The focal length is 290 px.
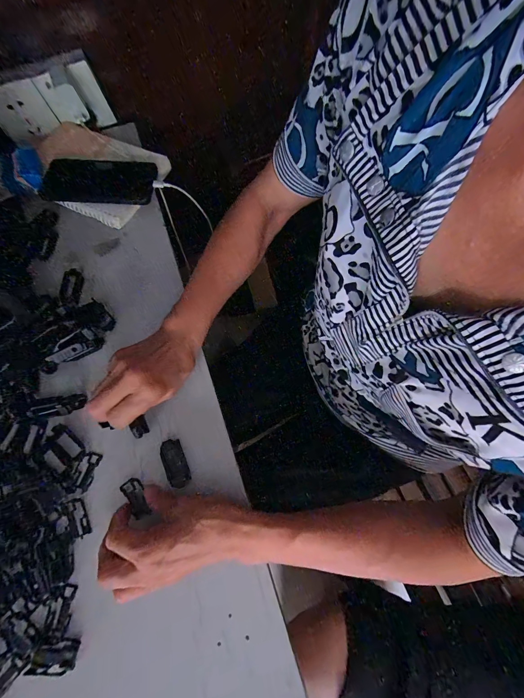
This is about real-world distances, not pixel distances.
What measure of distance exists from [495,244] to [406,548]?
0.822ft

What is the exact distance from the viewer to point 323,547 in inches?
10.44

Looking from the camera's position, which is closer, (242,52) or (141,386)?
(141,386)

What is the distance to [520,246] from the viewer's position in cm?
14.8

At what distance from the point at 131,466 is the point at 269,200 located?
34.8 cm

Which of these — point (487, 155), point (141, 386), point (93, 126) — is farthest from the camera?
point (93, 126)

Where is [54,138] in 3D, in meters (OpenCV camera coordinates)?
(-0.354, -0.359, 0.498)

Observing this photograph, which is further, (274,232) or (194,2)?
(274,232)

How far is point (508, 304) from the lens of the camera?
0.533 ft

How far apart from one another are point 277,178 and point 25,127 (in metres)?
0.47

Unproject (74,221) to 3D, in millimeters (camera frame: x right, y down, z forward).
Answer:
(-280, -191, 437)

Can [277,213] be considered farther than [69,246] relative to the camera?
No

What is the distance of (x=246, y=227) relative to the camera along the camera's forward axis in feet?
1.17

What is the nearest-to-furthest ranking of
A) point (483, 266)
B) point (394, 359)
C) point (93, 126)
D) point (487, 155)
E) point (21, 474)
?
point (487, 155)
point (483, 266)
point (394, 359)
point (21, 474)
point (93, 126)

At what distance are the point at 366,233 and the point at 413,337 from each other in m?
0.09

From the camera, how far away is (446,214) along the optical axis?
17.3 centimetres

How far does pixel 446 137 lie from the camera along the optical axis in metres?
0.15

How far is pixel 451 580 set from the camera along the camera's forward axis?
254 millimetres

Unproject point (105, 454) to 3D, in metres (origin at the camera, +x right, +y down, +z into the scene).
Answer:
(-0.179, 0.120, 0.334)

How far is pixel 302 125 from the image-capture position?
0.26m

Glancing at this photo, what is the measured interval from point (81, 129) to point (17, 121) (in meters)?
0.11

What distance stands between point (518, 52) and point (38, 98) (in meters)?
0.61

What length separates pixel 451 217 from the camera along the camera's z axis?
17.2 centimetres
